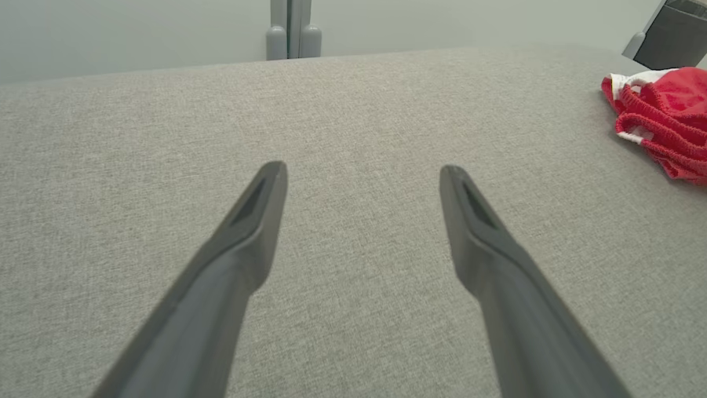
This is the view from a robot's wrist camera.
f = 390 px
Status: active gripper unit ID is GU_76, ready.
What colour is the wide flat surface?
The surface is grey.

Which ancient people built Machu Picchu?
The Inca

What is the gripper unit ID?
GU_76

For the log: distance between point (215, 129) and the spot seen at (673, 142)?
The real-world distance between point (215, 129) and the spot seen at (673, 142) is approximately 38.1 cm.

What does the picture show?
Two grey gripper fingers reach over a mostly empty grey textured surface, with a crumpled red and white cloth at the right and a pale wall behind.

